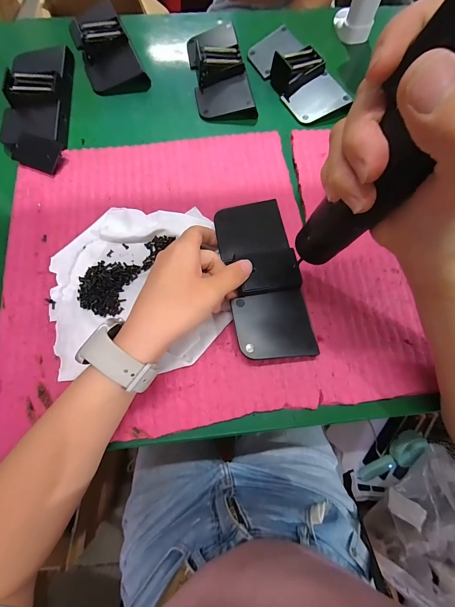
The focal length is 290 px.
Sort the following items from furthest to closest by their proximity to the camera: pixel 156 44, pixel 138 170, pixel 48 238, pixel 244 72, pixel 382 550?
pixel 382 550, pixel 156 44, pixel 244 72, pixel 138 170, pixel 48 238

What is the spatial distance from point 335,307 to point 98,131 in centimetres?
35.9

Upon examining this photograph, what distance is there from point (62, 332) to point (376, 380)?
299 millimetres

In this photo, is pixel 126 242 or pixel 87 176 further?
pixel 87 176

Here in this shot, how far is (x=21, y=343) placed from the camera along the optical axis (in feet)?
0.894

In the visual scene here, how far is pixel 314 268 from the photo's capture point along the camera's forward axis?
0.997 feet

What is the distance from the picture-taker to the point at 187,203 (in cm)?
32.8

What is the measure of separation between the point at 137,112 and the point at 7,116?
0.512ft

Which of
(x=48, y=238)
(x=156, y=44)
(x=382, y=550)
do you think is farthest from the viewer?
(x=382, y=550)

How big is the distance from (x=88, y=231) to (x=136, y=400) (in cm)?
18.2

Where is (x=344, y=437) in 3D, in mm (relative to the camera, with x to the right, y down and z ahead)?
(343, 394, 851)

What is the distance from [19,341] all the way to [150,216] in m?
0.178

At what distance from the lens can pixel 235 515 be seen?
0.353 m

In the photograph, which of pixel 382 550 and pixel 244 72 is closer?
pixel 244 72

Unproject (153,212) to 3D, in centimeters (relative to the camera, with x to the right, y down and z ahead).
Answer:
(-8.2, -10.2, 32.1)

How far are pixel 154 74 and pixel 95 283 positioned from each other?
1.037 feet

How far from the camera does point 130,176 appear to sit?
0.337m

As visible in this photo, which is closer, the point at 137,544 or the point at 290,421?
the point at 290,421

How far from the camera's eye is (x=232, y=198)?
1.104 feet

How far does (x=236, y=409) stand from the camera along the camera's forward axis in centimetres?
26.1

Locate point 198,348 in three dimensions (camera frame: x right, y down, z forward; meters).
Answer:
(-0.027, 0.042, 0.273)

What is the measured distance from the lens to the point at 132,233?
0.986ft

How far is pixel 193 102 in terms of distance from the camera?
38.5cm
